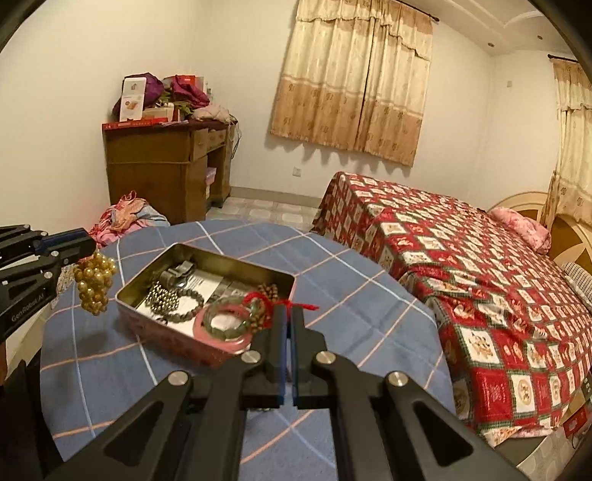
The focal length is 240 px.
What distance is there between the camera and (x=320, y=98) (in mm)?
1937

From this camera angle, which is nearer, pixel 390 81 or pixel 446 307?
pixel 446 307

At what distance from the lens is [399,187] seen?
1.403m

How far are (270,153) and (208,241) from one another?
2.028 m

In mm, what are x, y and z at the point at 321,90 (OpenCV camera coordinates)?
(254, -1442, 1897)

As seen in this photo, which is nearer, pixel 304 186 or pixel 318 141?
pixel 318 141

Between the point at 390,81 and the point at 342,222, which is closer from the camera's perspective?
the point at 342,222

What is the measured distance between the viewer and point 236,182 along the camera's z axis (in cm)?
238.7

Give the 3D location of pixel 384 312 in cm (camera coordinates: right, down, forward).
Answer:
(14.4, 11.4, 34.4)

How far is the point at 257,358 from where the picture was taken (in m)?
0.075

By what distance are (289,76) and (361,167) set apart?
3.936 ft

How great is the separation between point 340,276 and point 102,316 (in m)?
0.395

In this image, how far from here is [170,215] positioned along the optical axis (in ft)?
4.054

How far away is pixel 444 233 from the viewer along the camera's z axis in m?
0.748

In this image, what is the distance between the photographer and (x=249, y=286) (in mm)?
352

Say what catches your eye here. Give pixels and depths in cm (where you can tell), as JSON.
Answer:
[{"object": "wooden desk", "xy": [160, 168], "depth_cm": 109.4}, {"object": "red patterned cover", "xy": [464, 266], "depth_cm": 53.0}, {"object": "red cord", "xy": [304, 307]}, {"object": "open tin", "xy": [201, 256], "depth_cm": 34.6}]

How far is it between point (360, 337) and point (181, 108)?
160.4 cm

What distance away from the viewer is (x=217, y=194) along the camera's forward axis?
2063mm
